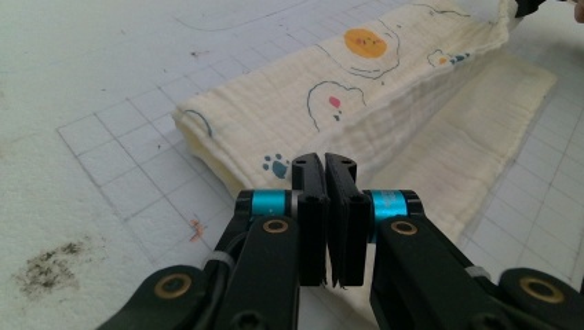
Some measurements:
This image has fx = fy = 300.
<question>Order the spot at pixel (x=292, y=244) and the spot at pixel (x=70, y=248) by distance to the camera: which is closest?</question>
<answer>The spot at pixel (x=292, y=244).</answer>
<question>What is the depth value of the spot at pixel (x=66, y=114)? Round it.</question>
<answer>6 inches.</answer>
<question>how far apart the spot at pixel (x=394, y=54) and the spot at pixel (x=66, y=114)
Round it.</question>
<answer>9 inches.</answer>
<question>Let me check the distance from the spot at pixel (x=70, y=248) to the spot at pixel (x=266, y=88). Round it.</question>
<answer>5 inches.</answer>
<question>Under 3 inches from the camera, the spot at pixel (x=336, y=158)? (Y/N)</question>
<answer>N.</answer>
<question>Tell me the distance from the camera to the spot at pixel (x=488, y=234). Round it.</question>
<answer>6 inches.</answer>
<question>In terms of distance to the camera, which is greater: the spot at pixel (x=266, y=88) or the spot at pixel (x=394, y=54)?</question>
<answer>The spot at pixel (x=394, y=54).</answer>
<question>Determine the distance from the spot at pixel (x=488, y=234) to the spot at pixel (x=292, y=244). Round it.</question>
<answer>5 inches.</answer>
